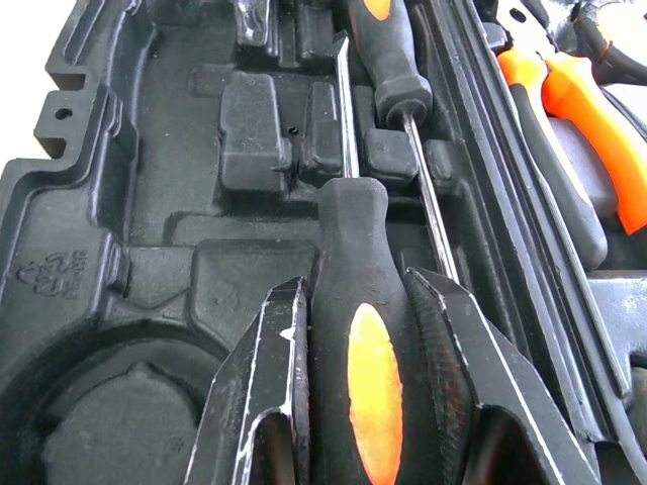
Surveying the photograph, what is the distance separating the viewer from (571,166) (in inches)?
6.15

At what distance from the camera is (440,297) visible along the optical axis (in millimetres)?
78

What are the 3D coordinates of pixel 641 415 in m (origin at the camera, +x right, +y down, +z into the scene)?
(0.084, 0.045, 0.102)

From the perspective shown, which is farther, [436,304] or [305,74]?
[305,74]

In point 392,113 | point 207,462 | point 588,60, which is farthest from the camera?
point 588,60

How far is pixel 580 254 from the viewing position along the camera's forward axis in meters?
0.127

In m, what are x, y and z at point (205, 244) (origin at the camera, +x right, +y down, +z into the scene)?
(-0.031, 0.000, 0.108)

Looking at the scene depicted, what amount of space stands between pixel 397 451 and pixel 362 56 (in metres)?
0.148

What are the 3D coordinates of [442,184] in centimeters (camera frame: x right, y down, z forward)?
(4.1, -1.9, 13.1)

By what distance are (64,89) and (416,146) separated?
0.117 m

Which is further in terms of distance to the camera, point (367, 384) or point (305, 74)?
point (305, 74)

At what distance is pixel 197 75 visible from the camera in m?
0.161

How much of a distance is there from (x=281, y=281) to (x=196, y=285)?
0.022 m

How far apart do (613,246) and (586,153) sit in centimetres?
4.2

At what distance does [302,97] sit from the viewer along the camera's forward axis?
0.155 m

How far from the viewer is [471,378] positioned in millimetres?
60

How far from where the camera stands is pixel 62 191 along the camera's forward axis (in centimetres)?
10.7

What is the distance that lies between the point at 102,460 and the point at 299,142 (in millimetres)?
106

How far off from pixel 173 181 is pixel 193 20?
8.7 cm

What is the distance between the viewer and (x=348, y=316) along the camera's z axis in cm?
7.8

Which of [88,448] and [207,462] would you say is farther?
[88,448]

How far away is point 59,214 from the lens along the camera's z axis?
104 mm

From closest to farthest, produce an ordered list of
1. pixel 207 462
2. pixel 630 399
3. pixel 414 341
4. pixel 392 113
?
pixel 207 462 < pixel 414 341 < pixel 630 399 < pixel 392 113
